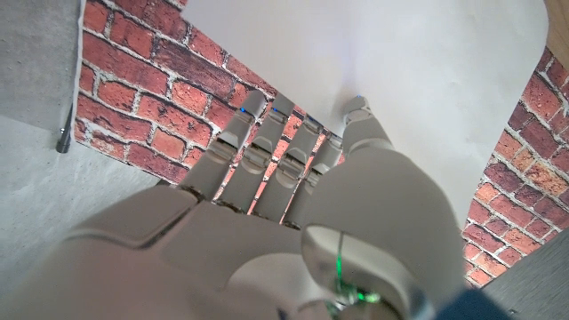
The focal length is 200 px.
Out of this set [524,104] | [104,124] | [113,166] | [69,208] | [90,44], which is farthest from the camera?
[113,166]

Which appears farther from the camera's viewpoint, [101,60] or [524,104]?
[524,104]

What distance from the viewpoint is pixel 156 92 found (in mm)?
505

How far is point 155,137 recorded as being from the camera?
0.55 m

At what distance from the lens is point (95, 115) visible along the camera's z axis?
1.668ft

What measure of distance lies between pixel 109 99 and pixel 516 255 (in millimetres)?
1462

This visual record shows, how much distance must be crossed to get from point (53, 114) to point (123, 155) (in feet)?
0.53

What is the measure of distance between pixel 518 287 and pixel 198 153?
232.7 centimetres

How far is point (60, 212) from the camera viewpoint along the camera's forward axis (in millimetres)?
700

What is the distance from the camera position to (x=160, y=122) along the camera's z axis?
21.16 inches

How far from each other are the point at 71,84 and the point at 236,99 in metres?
0.40

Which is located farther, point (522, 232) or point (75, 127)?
point (522, 232)

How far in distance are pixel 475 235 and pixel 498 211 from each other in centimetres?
11.1

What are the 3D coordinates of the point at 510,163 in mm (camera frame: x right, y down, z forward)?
(729, -12, 651)

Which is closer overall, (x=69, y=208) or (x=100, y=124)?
(x=100, y=124)

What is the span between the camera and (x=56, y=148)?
543 mm

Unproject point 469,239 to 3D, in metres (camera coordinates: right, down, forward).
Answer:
(0.704, 0.260, 0.770)

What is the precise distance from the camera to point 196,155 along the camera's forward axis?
22.42 inches

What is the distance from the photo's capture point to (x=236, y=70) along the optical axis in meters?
0.51

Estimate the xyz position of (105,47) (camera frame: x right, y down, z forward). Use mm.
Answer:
(-415, -251, 453)

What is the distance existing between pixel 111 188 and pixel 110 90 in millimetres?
581

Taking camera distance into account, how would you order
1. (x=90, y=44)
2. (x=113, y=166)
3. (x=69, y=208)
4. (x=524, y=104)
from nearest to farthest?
(x=90, y=44)
(x=524, y=104)
(x=69, y=208)
(x=113, y=166)

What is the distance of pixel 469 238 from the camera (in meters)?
0.77
